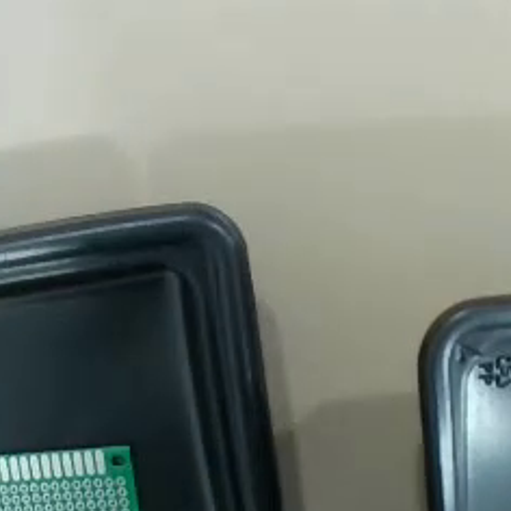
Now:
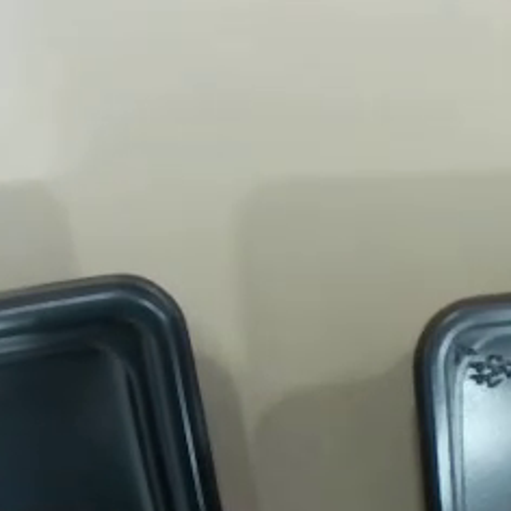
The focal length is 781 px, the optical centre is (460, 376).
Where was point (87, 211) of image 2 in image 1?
[153, 161]
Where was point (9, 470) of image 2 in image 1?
[68, 395]
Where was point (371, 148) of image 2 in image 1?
[403, 113]
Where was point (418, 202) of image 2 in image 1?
[443, 161]
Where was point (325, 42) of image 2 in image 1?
[365, 20]
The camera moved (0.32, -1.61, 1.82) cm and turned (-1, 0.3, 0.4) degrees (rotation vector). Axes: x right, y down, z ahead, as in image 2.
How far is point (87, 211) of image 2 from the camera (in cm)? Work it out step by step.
In image 1: (153, 161)
Lens distortion: too large to triangulate
Depth by eye ~ 12.5 cm
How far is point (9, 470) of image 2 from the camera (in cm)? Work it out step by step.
In image 1: (68, 395)
Lens distortion: too large to triangulate
Depth by eye ~ 13.1 cm
